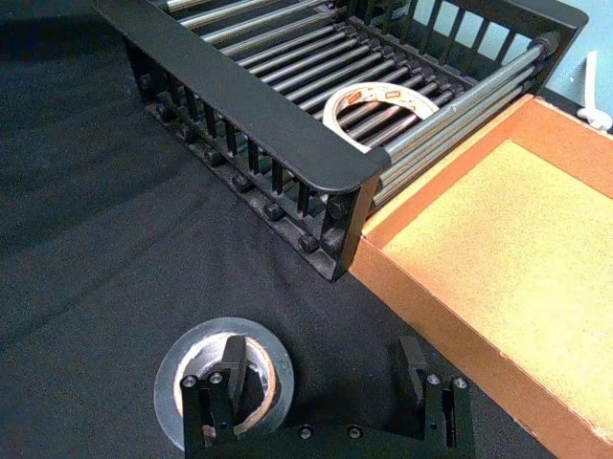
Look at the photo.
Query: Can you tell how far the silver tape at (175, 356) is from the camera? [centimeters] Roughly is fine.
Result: 17 cm.
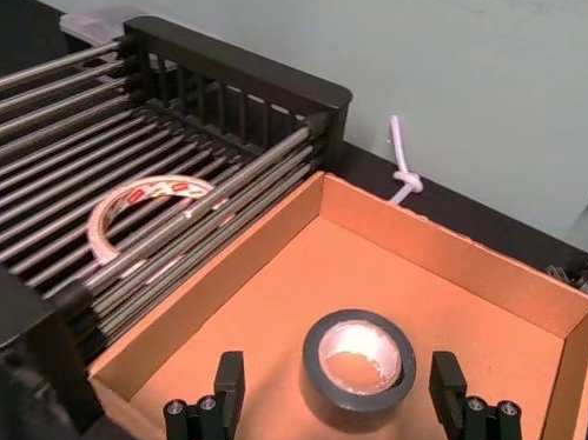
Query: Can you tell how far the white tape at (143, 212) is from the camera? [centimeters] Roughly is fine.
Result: 33 cm.
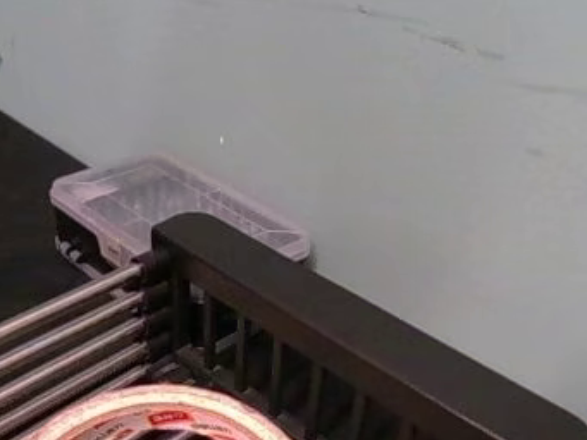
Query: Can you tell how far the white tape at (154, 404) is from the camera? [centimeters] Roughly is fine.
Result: 19 cm.
